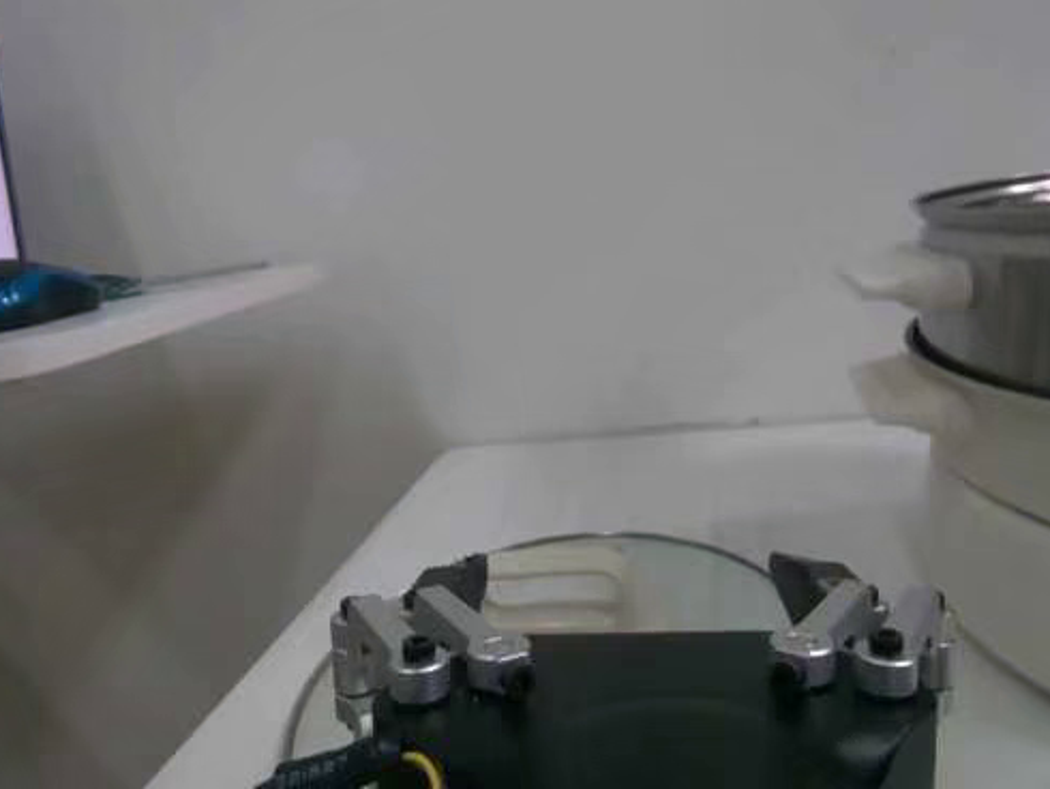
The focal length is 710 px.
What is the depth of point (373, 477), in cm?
77.5
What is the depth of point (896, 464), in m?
0.576
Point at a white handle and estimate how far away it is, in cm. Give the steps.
Position in the image: (918, 277)
Opposite edges: (862, 266), (972, 291)
Size in the image = √((972 − 862)² + (291 − 266)²) = 113 px
True size ≈ 5.1 cm
Distance from the camera = focal length × true size ÷ size in the image = 710 × 5.1 ÷ 113 = 32.0 cm
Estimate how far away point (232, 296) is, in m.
0.507
